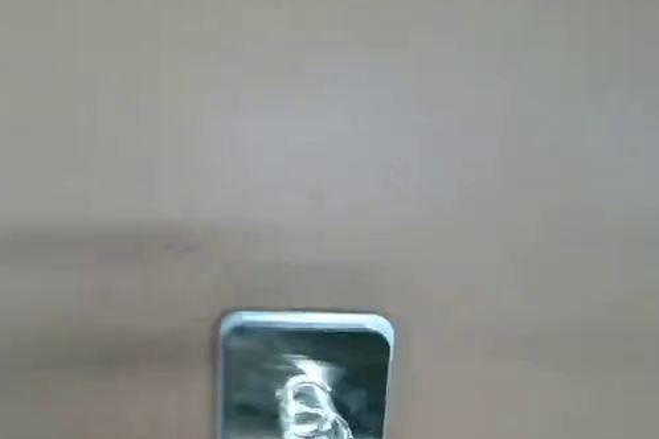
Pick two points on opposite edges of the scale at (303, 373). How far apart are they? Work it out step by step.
Real size ≈ 14.0 cm
Edge pixels: (218, 419), (383, 423)
Size in pixels = √((383 - 218)² + (423 - 419)²) = 165 px
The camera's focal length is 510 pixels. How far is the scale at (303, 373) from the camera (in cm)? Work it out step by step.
Depth = focal length × real size / size in pixels = 510 × 14.0 / 165 = 43.3 cm
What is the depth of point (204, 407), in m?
0.454
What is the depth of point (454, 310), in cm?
45.0
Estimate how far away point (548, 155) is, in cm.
42.9
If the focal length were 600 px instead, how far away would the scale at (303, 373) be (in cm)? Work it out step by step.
Depth = focal length × real size / size in pixels = 600 × 14.0 / 165 = 50.9 cm
